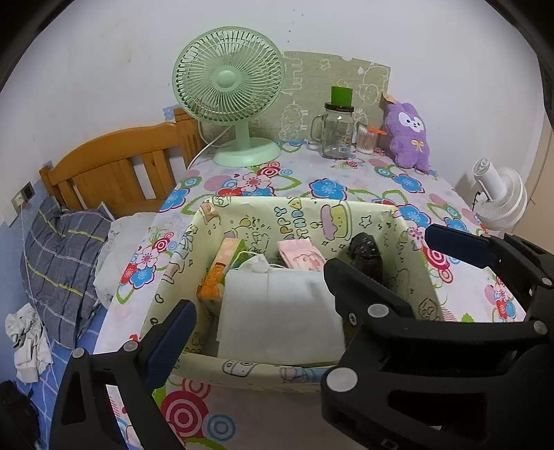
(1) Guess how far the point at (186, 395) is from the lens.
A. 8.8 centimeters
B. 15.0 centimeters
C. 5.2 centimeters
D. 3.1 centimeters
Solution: B
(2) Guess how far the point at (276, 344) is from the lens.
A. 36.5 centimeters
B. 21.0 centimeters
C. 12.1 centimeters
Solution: C
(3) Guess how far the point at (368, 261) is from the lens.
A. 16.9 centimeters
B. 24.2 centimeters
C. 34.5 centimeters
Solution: A
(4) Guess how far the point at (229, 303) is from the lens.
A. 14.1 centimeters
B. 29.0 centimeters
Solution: A
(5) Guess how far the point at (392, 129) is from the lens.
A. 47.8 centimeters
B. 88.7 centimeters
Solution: A
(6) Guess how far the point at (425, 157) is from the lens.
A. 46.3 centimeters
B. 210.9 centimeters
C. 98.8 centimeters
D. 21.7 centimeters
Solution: A
